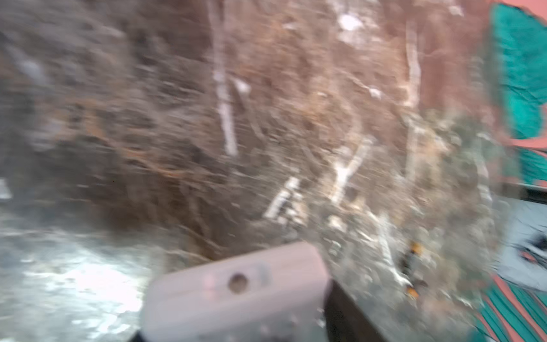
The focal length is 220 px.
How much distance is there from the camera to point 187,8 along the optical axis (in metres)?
0.114

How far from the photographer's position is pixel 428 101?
11.05 inches

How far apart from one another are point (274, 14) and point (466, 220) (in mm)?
473

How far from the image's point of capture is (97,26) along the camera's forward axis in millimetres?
94

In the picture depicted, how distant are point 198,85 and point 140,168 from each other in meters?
0.055

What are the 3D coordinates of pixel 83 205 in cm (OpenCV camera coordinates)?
(-9.5, 1.6, 10.0)

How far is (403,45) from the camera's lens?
0.768 ft

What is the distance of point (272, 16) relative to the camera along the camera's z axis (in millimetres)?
145

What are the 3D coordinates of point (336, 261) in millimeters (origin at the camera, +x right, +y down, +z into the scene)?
(62, 84, 224)

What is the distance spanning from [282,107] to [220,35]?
0.060 m

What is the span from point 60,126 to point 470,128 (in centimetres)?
48.9

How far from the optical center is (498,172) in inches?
19.24

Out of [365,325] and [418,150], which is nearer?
[365,325]

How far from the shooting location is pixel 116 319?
11.6 centimetres

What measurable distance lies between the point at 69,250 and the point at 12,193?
0.111ft

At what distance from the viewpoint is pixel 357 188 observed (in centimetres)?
22.6

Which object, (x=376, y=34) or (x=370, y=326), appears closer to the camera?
(x=370, y=326)

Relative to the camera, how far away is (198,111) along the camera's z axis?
0.413ft

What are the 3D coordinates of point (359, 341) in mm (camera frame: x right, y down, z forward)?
(25, 48, 69)

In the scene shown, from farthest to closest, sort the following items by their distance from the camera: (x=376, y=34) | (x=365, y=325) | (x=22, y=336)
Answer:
(x=376, y=34)
(x=22, y=336)
(x=365, y=325)

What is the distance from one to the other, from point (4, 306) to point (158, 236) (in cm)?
6.8

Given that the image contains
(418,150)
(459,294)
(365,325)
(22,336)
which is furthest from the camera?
(459,294)

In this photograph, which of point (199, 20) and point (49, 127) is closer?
point (49, 127)
